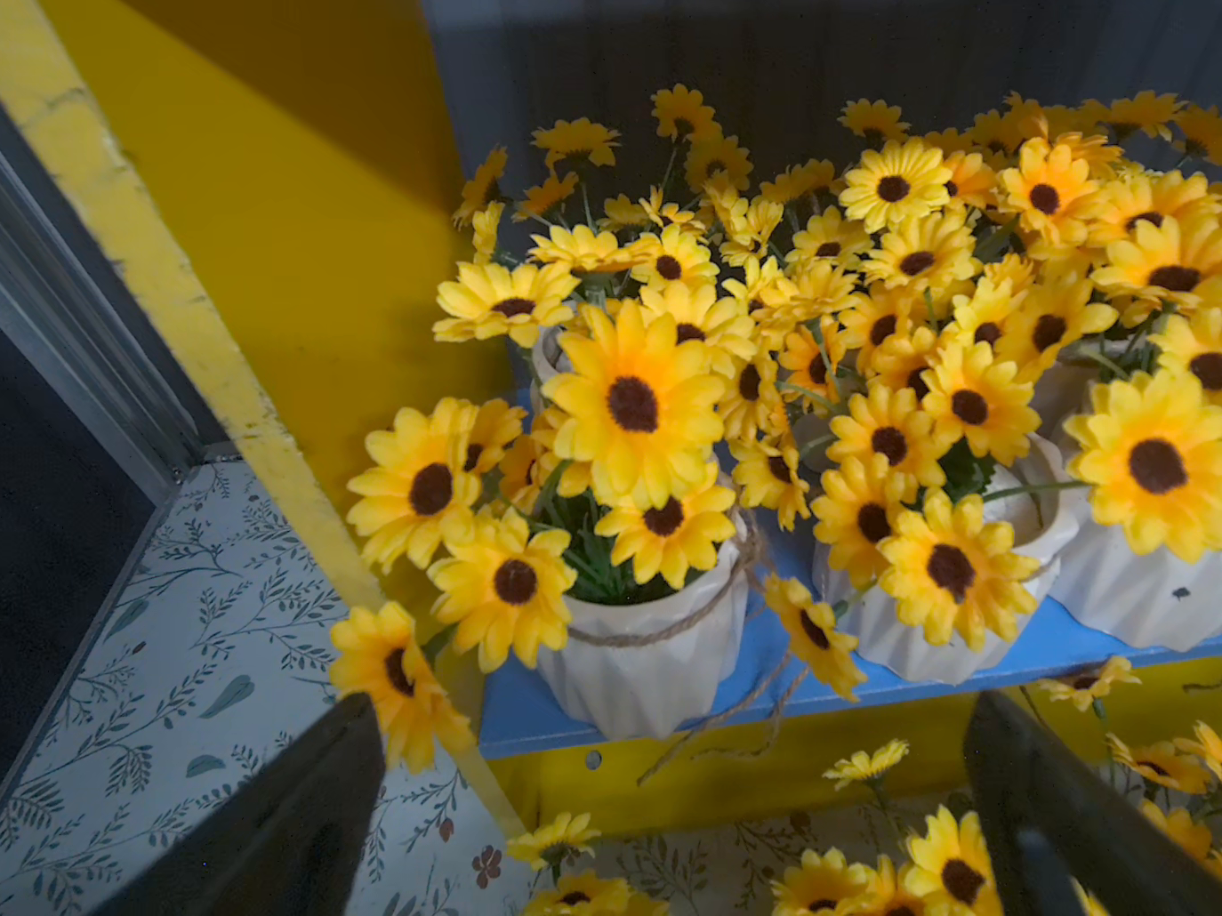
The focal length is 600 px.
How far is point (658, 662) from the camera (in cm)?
20.1
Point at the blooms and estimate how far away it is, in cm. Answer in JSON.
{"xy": [636, 403], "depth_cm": 11.8}
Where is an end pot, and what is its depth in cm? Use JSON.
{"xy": [645, 661], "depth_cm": 19.8}
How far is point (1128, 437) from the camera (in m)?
0.13
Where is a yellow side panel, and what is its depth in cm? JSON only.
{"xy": [233, 219], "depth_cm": 11.6}
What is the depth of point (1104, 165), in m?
0.21
